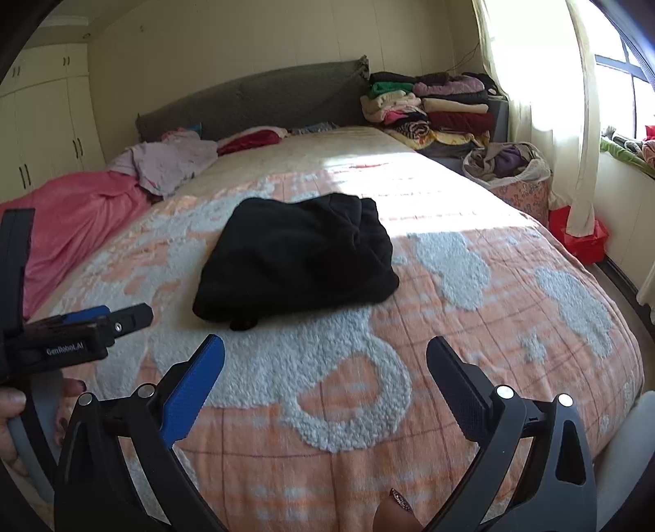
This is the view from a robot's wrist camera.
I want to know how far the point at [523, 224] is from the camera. about 12.7 inches
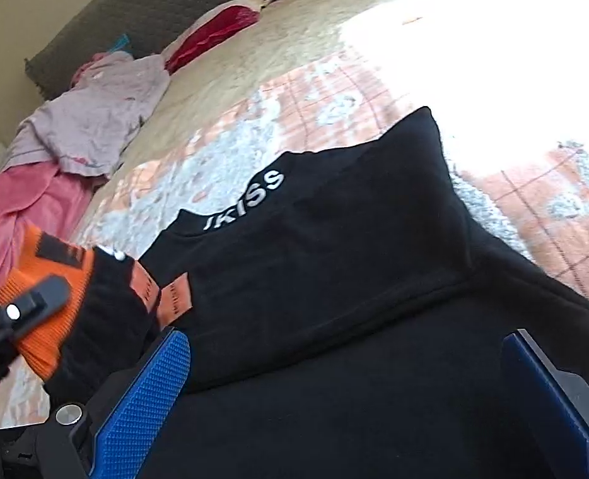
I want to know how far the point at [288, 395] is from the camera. about 8.2 inches
